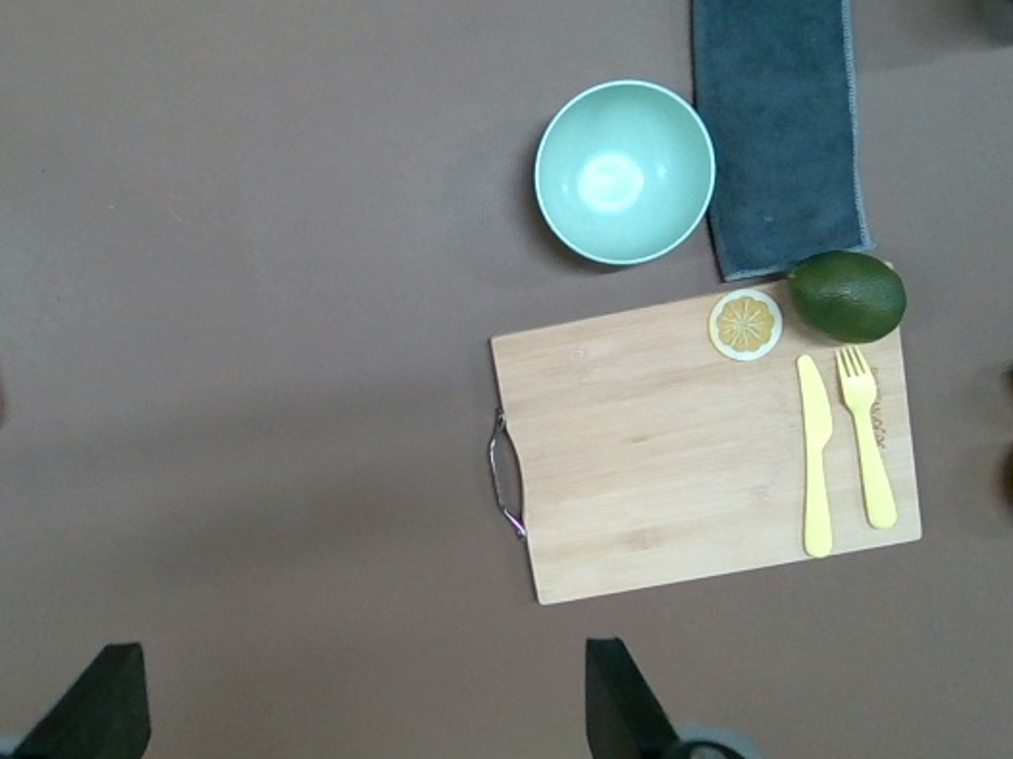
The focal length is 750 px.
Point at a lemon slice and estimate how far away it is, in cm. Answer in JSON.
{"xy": [746, 320], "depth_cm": 60.2}
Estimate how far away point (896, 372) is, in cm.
60.8
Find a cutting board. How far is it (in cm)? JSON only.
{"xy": [659, 445], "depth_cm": 62.1}
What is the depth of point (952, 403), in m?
0.617
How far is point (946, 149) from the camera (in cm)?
58.9
